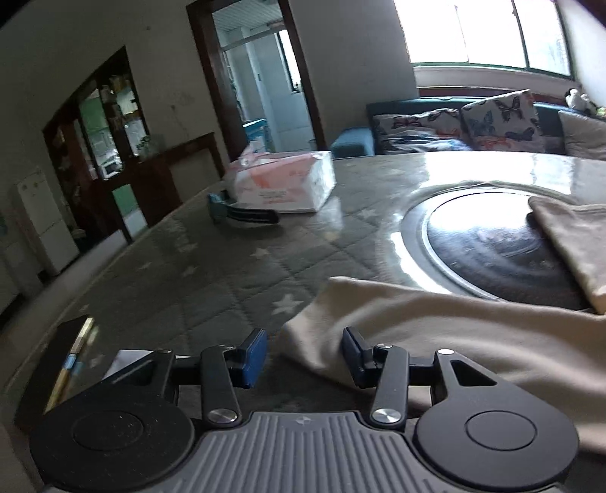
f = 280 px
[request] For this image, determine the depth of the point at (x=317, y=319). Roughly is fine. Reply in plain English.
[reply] Looks like 0.2 m.
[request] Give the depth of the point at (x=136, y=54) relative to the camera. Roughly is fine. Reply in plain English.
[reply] Estimated at 1.7 m.
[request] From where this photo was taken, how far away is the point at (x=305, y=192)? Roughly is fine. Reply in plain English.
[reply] Somewhere near 0.3 m.
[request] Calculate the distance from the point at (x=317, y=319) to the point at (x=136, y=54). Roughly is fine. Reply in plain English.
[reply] Roughly 3.1 m in a straight line.
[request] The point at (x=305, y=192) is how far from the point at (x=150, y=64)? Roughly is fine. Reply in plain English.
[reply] Estimated: 2.7 m.
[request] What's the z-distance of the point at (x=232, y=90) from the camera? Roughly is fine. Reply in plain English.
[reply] It's 2.1 m away.
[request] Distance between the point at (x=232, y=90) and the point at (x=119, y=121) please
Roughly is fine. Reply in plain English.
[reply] The distance is about 1.4 m.
